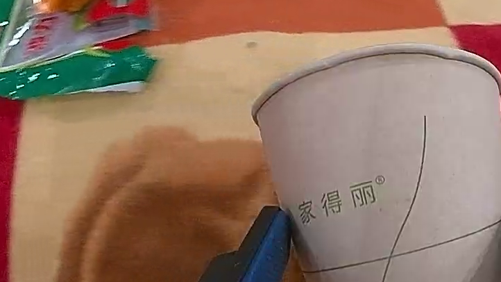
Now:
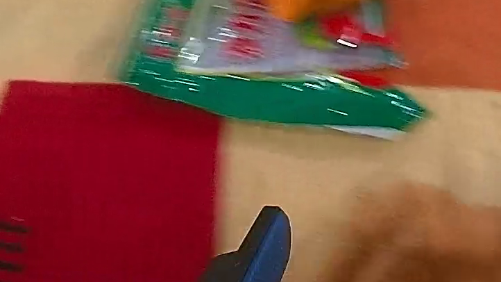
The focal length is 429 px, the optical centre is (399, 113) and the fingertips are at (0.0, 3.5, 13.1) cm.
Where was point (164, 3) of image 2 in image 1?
out of view
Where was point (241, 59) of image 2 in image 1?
[33, 53]
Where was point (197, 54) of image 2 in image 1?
[2, 57]
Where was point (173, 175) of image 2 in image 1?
out of view
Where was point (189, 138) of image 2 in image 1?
[1, 123]
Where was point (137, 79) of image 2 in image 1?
out of view
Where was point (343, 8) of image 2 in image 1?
out of view
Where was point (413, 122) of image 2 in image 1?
[151, 73]
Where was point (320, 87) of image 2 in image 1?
[70, 60]
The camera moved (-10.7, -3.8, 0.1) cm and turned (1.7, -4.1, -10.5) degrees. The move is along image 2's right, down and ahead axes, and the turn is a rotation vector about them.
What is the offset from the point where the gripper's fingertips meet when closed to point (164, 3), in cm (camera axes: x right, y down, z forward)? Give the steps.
In image 1: out of view, so can't triangulate
Depth by eye ≈ 17.3 cm
Right of the camera ≈ -10.9 cm
Down from the camera ≈ -5.1 cm
From the fingertips = (right, down, depth) - fingertips = (-10.9, -5.1, 17.3) - (0.0, 3.5, 13.1) = (-10.9, -8.6, 4.2) cm
Between the fingers? no
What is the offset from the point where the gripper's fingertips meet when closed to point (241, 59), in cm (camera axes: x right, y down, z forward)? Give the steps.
In image 1: (33, 53)
Lens distortion: too large to triangulate
Depth by eye ≈ 18.2 cm
Right of the camera ≈ -7.1 cm
Down from the camera ≈ -2.4 cm
From the fingertips = (right, down, depth) - fingertips = (-7.1, -2.4, 18.2) - (0.0, 3.5, 13.1) = (-7.1, -5.9, 5.1) cm
Between the fingers? no
